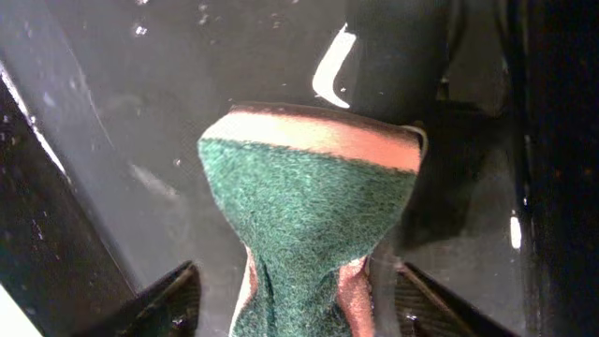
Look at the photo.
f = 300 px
- How far sideways must you move the gripper to be aligned with the sponge at 309,187? Reply in plain English.
- Looks like 0.3 cm to the right.
- Up or down, and how much, to bring the fingers in line with the sponge at 309,187 in the wrist camera picture? Reply in plain English.
- 3.5 cm up relative to the gripper axis.
